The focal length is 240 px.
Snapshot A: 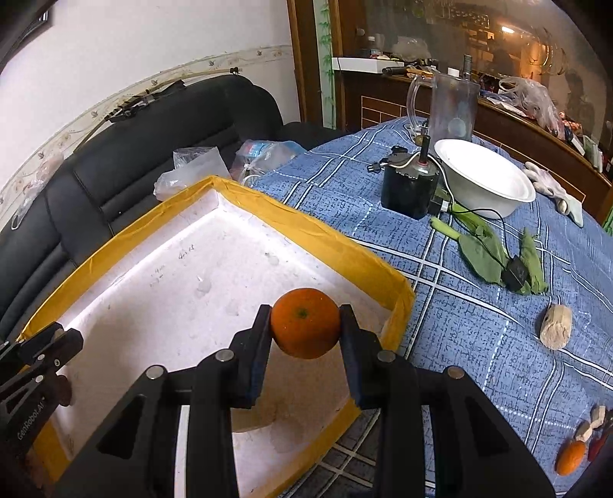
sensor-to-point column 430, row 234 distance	20.1 cm
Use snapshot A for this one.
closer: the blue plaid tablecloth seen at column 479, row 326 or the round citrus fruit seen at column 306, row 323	The round citrus fruit
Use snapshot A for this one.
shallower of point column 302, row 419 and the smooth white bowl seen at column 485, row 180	Point column 302, row 419
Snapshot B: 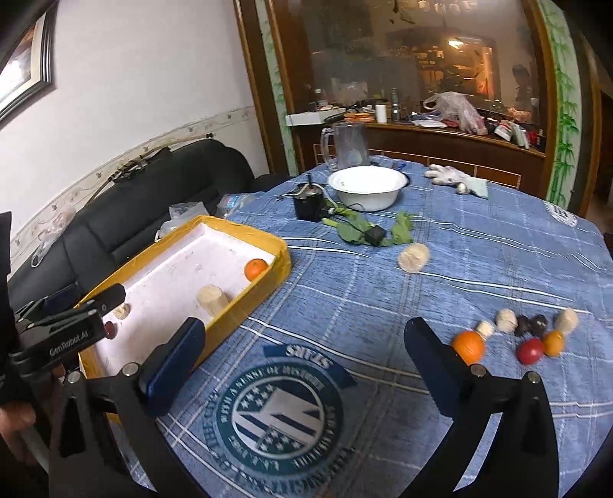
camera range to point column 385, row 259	31.1 cm
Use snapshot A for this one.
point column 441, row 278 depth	17.3 cm
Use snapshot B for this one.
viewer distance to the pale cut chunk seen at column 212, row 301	25.8 cm
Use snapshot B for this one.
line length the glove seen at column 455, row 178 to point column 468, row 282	33.7 cm
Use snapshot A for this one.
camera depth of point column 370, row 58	61.1 cm
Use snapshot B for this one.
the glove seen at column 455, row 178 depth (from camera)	45.7 cm
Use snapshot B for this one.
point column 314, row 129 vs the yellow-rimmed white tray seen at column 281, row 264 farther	Point column 314, row 129
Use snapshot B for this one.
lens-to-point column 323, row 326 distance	24.9 cm
